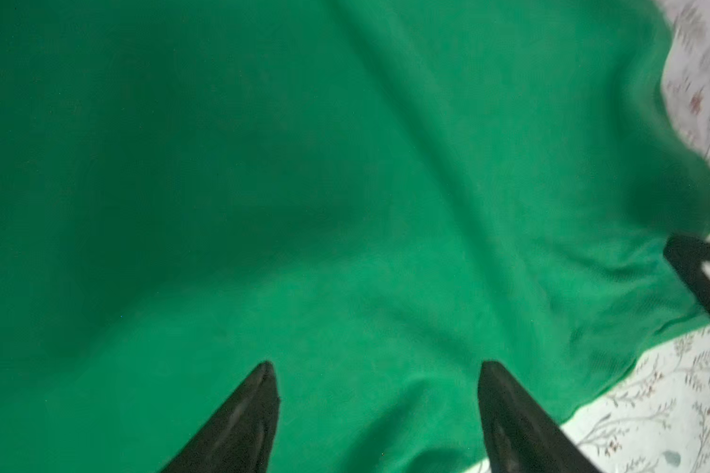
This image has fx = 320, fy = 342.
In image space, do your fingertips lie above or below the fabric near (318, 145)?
below
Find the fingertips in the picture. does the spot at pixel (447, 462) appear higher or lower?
lower
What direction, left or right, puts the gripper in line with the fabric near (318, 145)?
left
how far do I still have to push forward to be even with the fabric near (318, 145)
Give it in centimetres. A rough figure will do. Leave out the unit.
7
